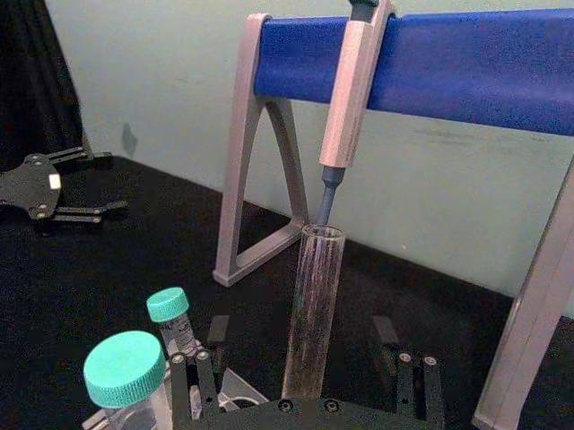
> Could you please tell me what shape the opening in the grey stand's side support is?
Roughly triangular
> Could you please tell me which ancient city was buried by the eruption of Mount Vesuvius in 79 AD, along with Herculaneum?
Pompeii
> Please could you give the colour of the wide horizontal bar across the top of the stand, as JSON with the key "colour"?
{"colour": "blue"}
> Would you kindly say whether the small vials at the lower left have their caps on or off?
Caps on
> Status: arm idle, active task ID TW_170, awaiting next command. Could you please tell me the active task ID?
TW_170
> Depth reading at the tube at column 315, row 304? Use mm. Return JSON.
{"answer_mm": 141}
